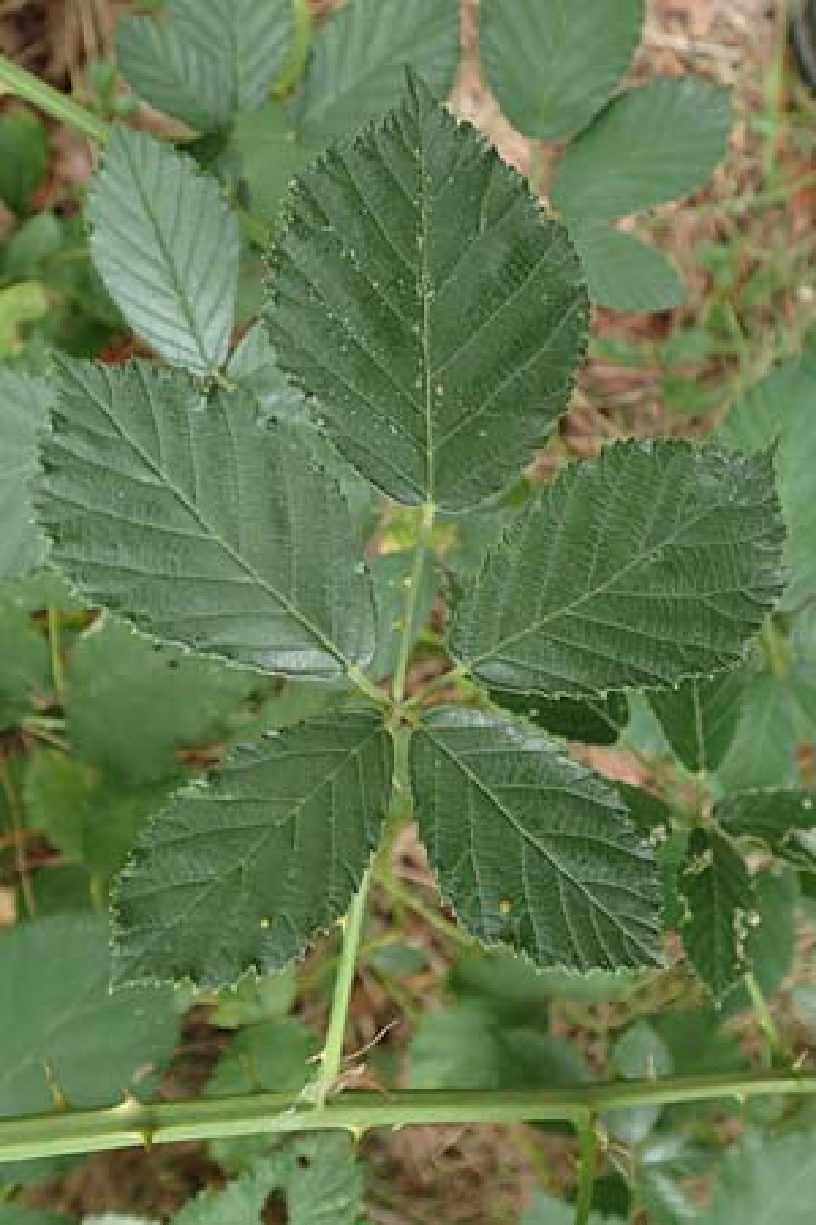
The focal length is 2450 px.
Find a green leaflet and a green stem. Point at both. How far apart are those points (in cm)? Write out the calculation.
Green leaflet: at (425, 308), depth: about 46.6 cm
Green stem: at (341, 1000), depth: about 49.7 cm
Gap in the image plane: about 13.7 cm
Depth gap = 49.7 - 46.6 = 3.1 cm
Straight-line distance = sqrt(gap in the image plane^2 + depth gap^2) = sqrt(13.7^2 + 3.1^2) = 14.0 cm
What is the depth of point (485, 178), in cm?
46.1
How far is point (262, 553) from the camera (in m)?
0.47
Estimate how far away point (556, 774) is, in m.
0.47
